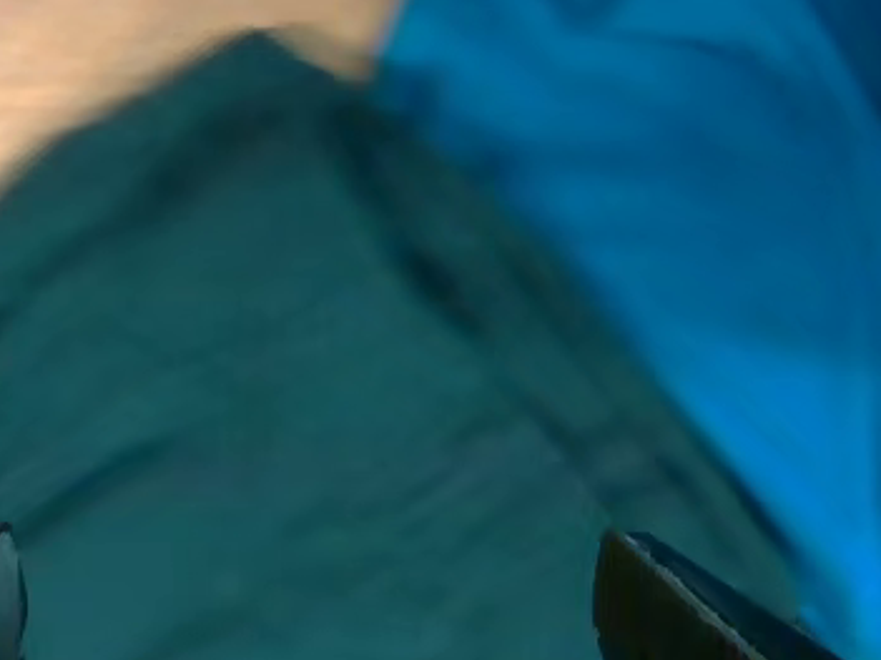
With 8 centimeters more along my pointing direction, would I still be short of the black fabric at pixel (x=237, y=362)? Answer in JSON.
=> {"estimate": true}
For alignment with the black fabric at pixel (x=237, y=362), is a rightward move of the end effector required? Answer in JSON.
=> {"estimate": false}
